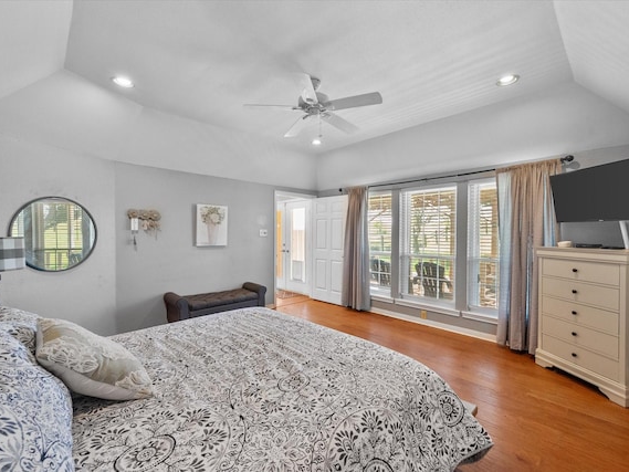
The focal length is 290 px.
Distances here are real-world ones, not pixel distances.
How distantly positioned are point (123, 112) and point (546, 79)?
4.47 metres

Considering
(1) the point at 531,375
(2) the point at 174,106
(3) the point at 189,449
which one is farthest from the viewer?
(2) the point at 174,106

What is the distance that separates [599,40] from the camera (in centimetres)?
197

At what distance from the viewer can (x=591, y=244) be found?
2.68 meters

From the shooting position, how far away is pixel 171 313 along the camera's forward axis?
3710 millimetres

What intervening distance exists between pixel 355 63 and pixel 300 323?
7.54 ft

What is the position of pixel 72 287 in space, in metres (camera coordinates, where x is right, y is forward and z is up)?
(-2.68, 3.26, -0.58)

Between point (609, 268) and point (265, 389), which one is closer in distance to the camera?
point (265, 389)

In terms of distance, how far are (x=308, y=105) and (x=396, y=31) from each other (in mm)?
911

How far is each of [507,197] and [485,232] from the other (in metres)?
0.54

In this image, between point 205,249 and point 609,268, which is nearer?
point 609,268

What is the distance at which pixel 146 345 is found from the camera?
1.82 m

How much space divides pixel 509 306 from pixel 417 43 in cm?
300

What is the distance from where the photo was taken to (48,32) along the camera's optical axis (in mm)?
2065

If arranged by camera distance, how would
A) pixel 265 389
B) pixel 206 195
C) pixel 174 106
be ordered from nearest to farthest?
pixel 265 389
pixel 174 106
pixel 206 195

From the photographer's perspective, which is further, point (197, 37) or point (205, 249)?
point (205, 249)

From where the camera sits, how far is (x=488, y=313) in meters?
3.73

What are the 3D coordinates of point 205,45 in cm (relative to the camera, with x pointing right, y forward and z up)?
(-88, 234, 153)

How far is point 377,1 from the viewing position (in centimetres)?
190

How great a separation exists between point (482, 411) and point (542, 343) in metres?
1.31

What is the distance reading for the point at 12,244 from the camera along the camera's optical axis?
2020 mm

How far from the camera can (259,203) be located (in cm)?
496

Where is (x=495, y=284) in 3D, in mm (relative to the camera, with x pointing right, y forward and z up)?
(2334, 3659, -627)
